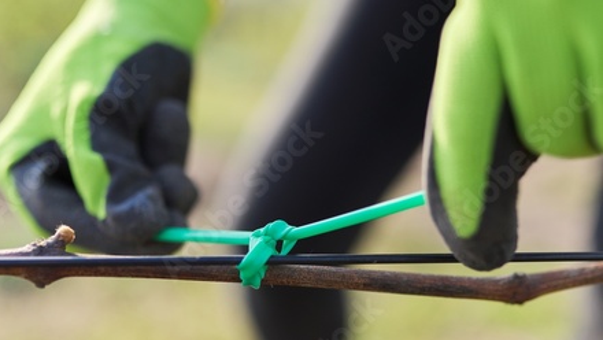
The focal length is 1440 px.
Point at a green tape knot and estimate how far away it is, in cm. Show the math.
Pixel: (263, 251)
Edge pixels: (241, 283), (284, 221)
Size in the image = sqrt((284 - 241)^2 + (283 - 221)^2) = 75 px
Physical size ≈ 2.7 cm
Distance from the camera = focal length * physical size / size in the image = 1440 * 2.7 / 75 = 51.8 cm
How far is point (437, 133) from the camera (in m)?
0.509
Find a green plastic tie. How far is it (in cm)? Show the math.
Pixel: (284, 233)
Edge pixels: (158, 239), (424, 203)
Size in the image = sqrt((424 - 158)^2 + (239 - 203)^2) = 268 px
Physical size ≈ 9.8 cm
Distance from the camera = focal length * physical size / size in the image = 1440 * 9.8 / 268 = 52.7 cm
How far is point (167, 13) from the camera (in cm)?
66.6
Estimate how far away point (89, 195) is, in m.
0.597
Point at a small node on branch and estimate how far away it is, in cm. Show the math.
Pixel: (52, 244)
Edge pixels: (13, 252), (74, 235)
Size in the image = sqrt((74 - 13)^2 + (252 - 235)^2) = 63 px
Physical size ≈ 2.3 cm
Distance from the camera = focal length * physical size / size in the image = 1440 * 2.3 / 63 = 52.6 cm
